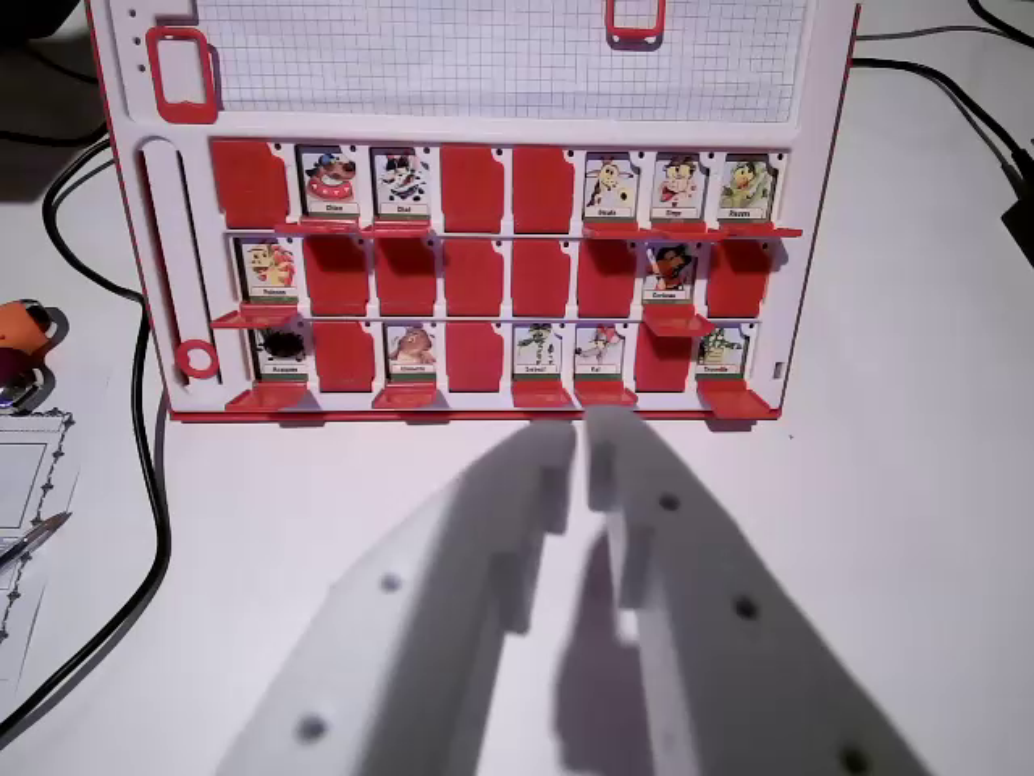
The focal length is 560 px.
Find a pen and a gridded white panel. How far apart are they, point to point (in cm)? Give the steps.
Pen: at (33, 539), depth ≈ 25.2 cm
Gridded white panel: at (501, 57), depth ≈ 23.3 cm
Difference across the image ≈ 29.7 cm
Depth difference = 25.2 − 23.3 = 1.9 cm
Total distance = √(difference across the image² + depth difference²) = √(29.7² + 1.9²) = 29.8 cm
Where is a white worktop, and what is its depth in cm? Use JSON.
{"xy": [905, 487], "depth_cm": 28.3}
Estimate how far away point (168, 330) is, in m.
0.266
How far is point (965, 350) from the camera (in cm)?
32.2
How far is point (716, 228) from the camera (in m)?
0.260
